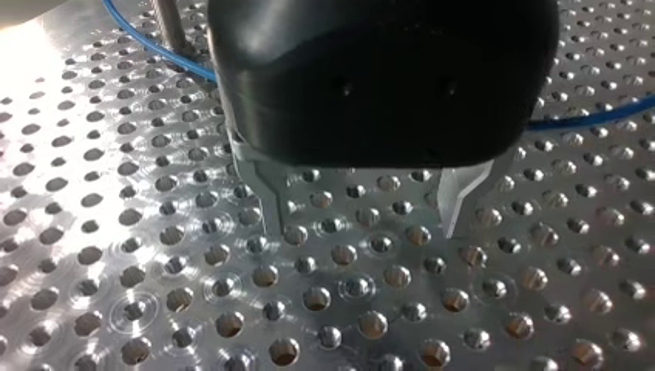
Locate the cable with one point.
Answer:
(178, 59)

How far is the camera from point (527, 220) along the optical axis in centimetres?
17.5

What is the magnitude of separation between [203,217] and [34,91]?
13.2cm

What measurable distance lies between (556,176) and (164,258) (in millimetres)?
155

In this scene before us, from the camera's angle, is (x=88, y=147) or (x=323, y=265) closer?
(x=323, y=265)

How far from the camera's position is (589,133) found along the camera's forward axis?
20.7 centimetres

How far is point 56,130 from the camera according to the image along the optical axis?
0.217 meters

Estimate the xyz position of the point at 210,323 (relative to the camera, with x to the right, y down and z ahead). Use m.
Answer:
(-0.039, 0.039, 0.150)

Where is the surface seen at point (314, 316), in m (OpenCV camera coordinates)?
(-0.006, 0.037, 0.151)

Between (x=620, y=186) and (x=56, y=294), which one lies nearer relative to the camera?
(x=56, y=294)

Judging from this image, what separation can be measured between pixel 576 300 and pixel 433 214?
0.055 m

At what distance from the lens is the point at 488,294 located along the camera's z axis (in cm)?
15.5

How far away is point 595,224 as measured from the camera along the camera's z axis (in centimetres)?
17.3

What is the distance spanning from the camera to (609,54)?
251mm

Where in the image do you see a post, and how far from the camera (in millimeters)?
(169,23), 240 millimeters

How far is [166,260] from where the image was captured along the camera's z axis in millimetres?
167

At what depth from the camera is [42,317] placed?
6.02 inches

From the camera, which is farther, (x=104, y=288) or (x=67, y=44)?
(x=67, y=44)

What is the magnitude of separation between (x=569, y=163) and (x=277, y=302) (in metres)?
0.133
